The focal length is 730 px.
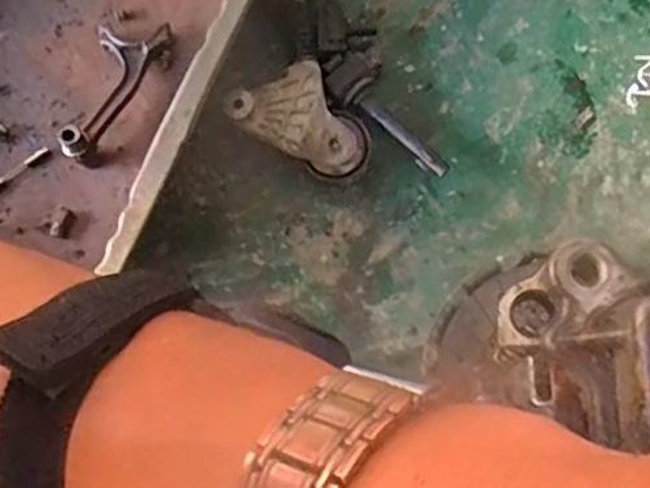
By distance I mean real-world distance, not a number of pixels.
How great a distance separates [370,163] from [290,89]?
0.105 metres

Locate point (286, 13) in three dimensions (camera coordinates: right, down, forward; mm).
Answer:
(-38, -227, 721)

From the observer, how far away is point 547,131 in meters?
0.742

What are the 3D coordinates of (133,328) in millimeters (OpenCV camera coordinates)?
(-43, 19, 164)

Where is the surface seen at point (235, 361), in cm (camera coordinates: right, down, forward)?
(-2.0, 2.6, 16.3)

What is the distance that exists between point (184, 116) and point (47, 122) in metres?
0.185

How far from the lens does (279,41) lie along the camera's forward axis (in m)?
0.723

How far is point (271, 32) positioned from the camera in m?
0.721

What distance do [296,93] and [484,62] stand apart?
8.08 inches

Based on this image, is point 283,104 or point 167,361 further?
point 283,104

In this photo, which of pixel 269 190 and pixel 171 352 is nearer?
pixel 171 352

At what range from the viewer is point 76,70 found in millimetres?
734

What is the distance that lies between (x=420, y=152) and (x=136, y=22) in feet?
1.043

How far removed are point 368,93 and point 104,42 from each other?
26.9 cm

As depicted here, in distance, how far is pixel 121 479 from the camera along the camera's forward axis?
0.148m

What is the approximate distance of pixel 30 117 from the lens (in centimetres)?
72.5

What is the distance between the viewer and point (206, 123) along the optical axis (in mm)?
721

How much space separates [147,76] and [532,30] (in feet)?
1.313

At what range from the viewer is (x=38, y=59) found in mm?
735

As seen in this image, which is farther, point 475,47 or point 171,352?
point 475,47

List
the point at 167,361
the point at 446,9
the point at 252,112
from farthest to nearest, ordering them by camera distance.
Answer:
the point at 446,9 > the point at 252,112 > the point at 167,361

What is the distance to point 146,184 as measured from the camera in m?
0.625

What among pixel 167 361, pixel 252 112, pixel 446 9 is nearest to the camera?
pixel 167 361
